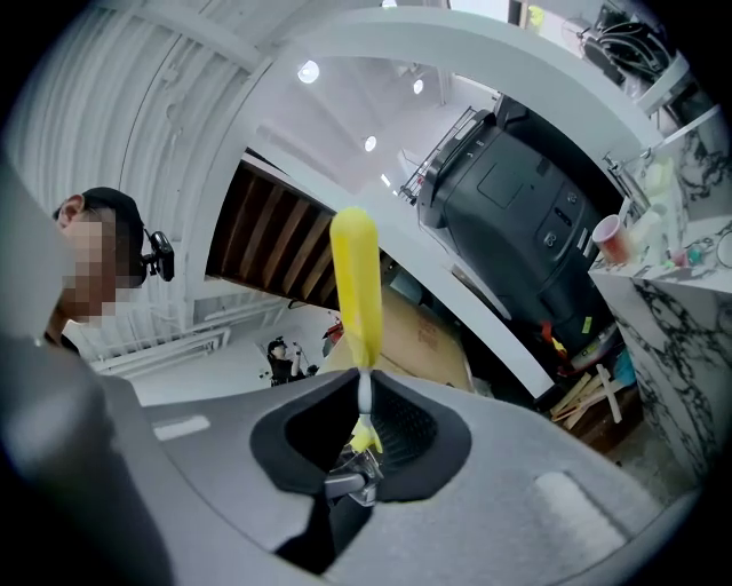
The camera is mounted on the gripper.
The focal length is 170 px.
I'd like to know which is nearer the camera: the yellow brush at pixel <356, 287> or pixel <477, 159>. the yellow brush at pixel <356, 287>
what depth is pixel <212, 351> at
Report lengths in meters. 2.00 meters
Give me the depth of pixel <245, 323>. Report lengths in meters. 2.69 meters
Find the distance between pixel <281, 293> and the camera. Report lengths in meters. 2.06 meters
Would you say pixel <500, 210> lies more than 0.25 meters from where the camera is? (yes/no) yes
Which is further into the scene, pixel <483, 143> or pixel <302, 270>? pixel <302, 270>
